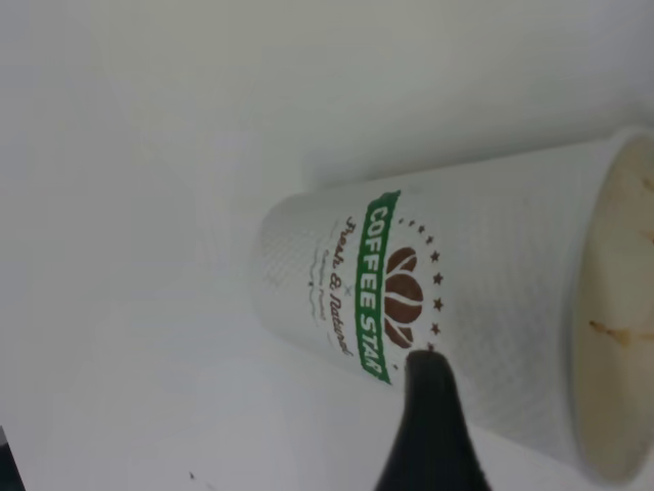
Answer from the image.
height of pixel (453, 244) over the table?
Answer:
~0.081m
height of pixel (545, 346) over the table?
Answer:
~0.091m
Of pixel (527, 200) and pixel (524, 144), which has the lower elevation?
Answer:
Pixel (524, 144)
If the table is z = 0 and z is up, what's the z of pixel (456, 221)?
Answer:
~0.077m
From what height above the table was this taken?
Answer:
~0.220m
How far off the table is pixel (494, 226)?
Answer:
~0.080m
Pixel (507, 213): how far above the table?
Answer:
~0.079m
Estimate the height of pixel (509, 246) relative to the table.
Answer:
~0.083m
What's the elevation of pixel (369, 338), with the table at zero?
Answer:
~0.078m
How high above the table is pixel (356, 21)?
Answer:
~0.000m
